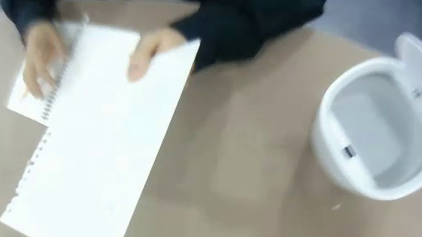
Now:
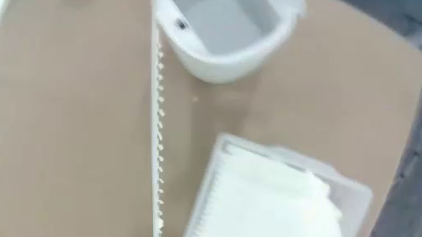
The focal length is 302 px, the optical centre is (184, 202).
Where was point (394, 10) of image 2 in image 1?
out of view
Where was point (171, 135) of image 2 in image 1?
out of view
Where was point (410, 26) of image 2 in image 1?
out of view
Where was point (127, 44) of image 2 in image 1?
[268, 140]
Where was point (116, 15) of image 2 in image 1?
[253, 105]
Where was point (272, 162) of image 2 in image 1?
out of view
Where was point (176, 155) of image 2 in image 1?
out of view
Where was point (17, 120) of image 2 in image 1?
[143, 210]
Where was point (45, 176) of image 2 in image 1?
out of view
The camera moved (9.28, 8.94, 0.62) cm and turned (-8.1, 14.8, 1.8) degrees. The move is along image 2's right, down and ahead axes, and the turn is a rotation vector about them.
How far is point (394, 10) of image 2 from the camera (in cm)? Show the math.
In image 1: out of view, so can't triangulate
Estimated depth ≈ 101.8 cm
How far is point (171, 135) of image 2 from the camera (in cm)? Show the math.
In image 1: out of view, so can't triangulate
Estimated depth ≈ 42.4 cm
